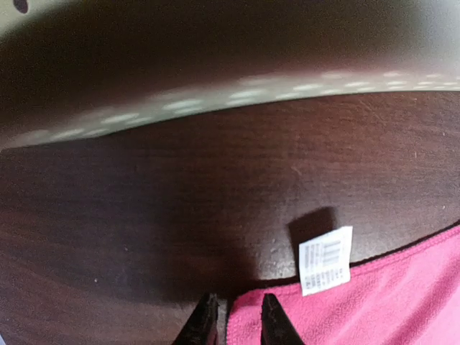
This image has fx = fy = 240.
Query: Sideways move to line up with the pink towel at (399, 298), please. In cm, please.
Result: Right: 9.9 cm
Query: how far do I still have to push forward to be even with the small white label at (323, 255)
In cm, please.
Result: 1.6 cm
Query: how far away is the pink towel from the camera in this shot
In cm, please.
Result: 11.3 cm
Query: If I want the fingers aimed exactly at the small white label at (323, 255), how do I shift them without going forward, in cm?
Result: Right: 3.9 cm; up: 1.3 cm
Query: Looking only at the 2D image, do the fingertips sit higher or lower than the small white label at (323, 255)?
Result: Lower
